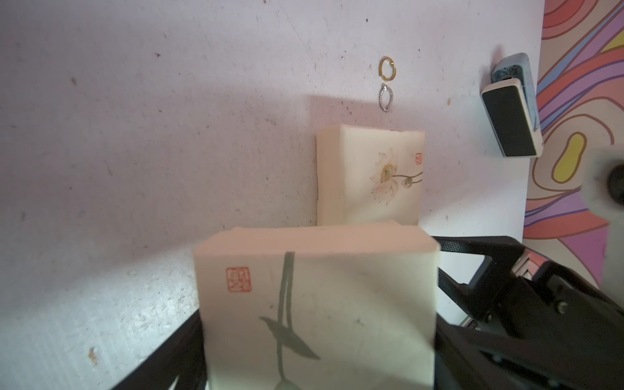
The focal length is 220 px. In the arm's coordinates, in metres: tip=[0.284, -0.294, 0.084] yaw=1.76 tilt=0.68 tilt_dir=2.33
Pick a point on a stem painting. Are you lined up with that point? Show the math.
Stem painting: pixel (283, 330)
Going straight down, the gripper lands at: (313, 315)
Error right in the picture ≈ -0.020 m
Error up in the picture ≈ 0.009 m, after correcting for the viewing angle (in raw pixels, the point is below the landing spot)
Picture right, in the arm's axes = (cos(yaw), sin(yaw)) = (cos(1.76), sin(1.76)) = (-0.188, 0.982)
Picture up, in the arm's axes = (-sin(yaw), cos(yaw)) = (-0.982, -0.188)
Move = error right * picture right + error up * picture up = -0.020 * (-0.188, 0.982) + 0.009 * (-0.982, -0.188) = (-0.005, -0.021) m
New position = tip + move = (0.284, -0.294) + (-0.005, -0.021) = (0.279, -0.315) m
Distance to move = sqrt((-0.005)^2 + (-0.021)^2) = 0.022 m
Lined up (within 0.02 m)? 0.022 >= 0.02, so no
